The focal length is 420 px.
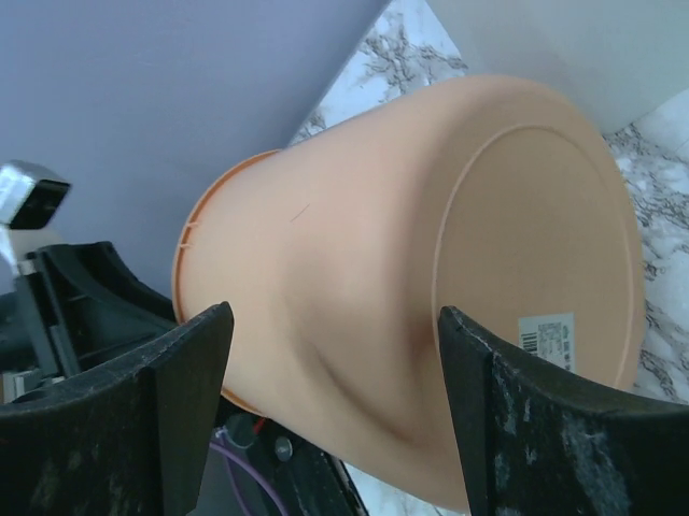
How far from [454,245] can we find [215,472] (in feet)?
1.953

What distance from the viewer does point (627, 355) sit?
0.724 ft

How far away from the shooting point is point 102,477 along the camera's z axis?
73 millimetres

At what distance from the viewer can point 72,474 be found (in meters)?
0.066

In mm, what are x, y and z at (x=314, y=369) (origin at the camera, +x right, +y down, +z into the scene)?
(-13, 44, 171)

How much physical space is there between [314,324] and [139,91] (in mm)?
467

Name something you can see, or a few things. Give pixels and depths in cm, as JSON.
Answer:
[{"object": "small barcode label", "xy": [544, 332], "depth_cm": 18.7}]

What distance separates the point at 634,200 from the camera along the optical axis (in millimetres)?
327

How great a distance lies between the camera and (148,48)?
1.558ft

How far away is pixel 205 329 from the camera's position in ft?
0.408

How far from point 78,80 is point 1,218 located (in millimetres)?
261

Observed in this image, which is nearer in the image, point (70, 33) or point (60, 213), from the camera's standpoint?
point (70, 33)

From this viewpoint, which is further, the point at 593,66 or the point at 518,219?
the point at 593,66

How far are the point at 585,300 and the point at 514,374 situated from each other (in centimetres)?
14.4

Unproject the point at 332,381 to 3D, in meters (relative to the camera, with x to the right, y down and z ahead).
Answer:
(-0.006, 0.047, 0.165)

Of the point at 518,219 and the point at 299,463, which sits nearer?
the point at 518,219

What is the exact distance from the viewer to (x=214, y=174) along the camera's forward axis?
2.093 feet

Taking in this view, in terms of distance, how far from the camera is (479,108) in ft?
0.544
